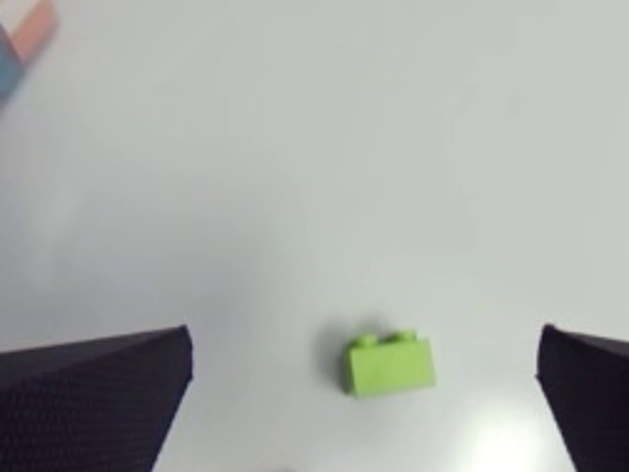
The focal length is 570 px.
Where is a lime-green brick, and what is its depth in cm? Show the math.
Pixel: (385, 363)
Edge pixels: (347, 368), (429, 356)
Size in pixels = sqrt((429 - 347)**2 + (368 - 356)**2) = 83 px
Real size ~ 3.2 cm
Distance from the camera = focal length * real size / size in pixels = 570 * 3.2 / 83 = 22.0 cm
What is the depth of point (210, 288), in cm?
23.8
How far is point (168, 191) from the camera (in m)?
0.247
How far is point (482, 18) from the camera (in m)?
0.301
